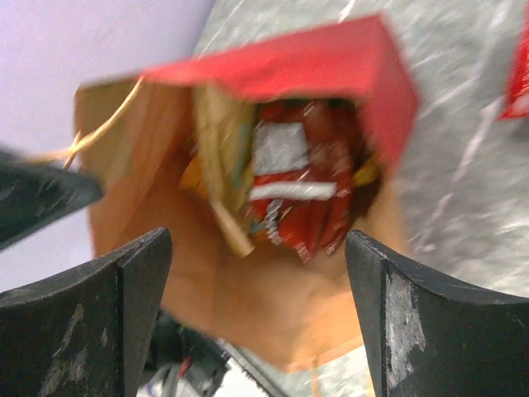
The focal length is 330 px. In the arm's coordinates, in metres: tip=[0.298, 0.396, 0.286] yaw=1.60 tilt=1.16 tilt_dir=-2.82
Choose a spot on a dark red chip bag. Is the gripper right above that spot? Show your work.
Dark red chip bag: at (517, 90)
Where the gripper would land: (398, 248)
Offset right in the picture ≈ 0.124 m
Offset up in the picture ≈ 0.143 m
Picture right, in the arm's axes = (cos(yaw), sin(yaw)) = (cos(1.60), sin(1.60)) = (-0.029, 1.000)
Picture up, in the arm's axes = (-sin(yaw), cos(yaw)) = (-1.000, -0.029)
Move = offset right × picture right + offset up × picture up = 0.124 × (-0.029, 1.000) + 0.143 × (-1.000, -0.029) = (-0.147, 0.120) m
Goal = tip + move = (0.298, 0.396) + (-0.147, 0.120) = (0.151, 0.516) m
Distance to move = √((-0.147)² + 0.120²) = 0.190 m
Lined up (within 0.02 m)? 0.190 ≥ 0.02, so no
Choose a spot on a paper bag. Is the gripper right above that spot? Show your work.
Paper bag: at (283, 308)
Where the gripper would land: (398, 248)
Offset right in the picture ≈ -0.116 m
Offset up in the picture ≈ -0.068 m
Picture right, in the arm's axes = (cos(yaw), sin(yaw)) = (cos(1.60), sin(1.60)) = (-0.029, 1.000)
Picture up, in the arm's axes = (-sin(yaw), cos(yaw)) = (-1.000, -0.029)
Move = offset right × picture right + offset up × picture up = -0.116 × (-0.029, 1.000) + (-0.068) × (-1.000, -0.029) = (0.071, -0.114) m
Goal = tip + move = (0.298, 0.396) + (0.071, -0.114) = (0.369, 0.282) m
Distance to move = √(0.071² + (-0.114)²) = 0.134 m
Lined up (within 0.02 m)? 0.134 ≥ 0.02, so no
